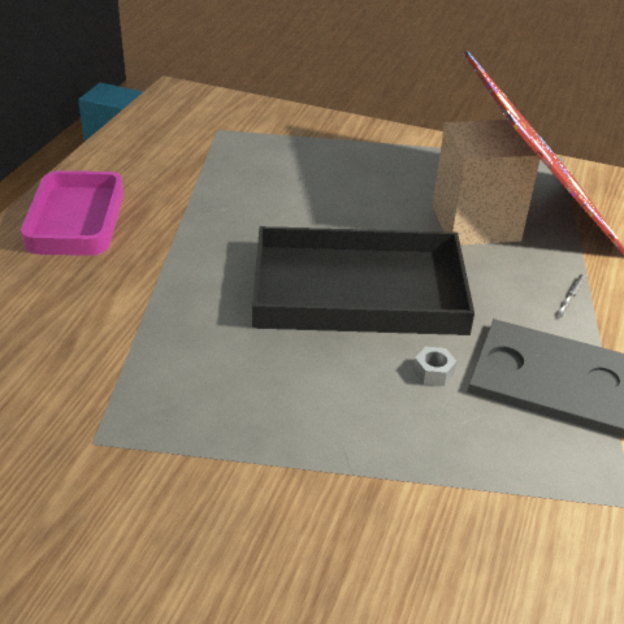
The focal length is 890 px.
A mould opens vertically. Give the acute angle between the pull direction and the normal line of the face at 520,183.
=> 90°
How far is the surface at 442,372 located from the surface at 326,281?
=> 17.5 centimetres
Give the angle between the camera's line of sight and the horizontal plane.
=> 40°
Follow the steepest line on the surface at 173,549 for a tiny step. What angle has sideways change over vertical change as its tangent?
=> 90°
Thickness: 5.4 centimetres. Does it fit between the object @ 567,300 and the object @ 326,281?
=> Yes
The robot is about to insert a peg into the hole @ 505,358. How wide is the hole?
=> 3.3 centimetres
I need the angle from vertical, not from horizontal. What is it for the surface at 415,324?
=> 0°
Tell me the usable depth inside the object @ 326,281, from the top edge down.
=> 2.4 centimetres
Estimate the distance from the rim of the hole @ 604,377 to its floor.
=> 0.3 centimetres
